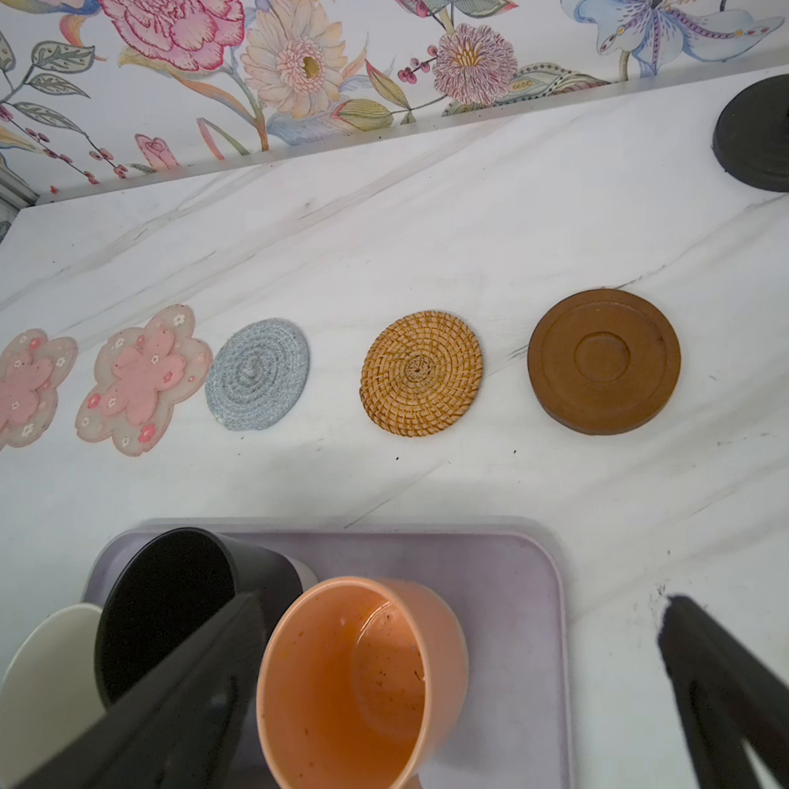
(1) In a straight line, how far is the brown wooden coaster @ <604, 352> from the fingertips?
Solution: 27.0 centimetres.
(2) How far is the fingertip position from the peach-orange cup?
Solution: I estimate 23.6 centimetres.
